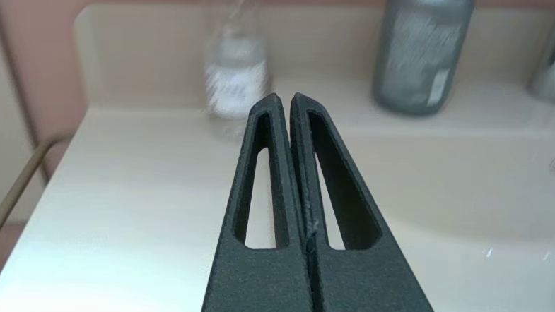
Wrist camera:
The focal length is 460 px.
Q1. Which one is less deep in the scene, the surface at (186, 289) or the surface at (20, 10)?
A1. The surface at (186, 289) is in front.

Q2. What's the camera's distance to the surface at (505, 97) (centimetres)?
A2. Approximately 50.8 centimeters.

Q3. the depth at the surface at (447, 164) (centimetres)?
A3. 46.6 centimeters from the camera.

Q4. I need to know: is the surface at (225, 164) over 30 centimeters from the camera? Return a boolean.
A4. True

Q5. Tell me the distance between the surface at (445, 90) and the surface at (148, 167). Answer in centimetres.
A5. About 31.2 centimeters.

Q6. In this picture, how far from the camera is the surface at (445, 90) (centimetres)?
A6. The depth is 45.4 centimeters.

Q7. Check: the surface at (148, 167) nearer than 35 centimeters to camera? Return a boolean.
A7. False

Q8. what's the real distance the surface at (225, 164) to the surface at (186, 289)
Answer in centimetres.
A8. ~15.7 centimeters

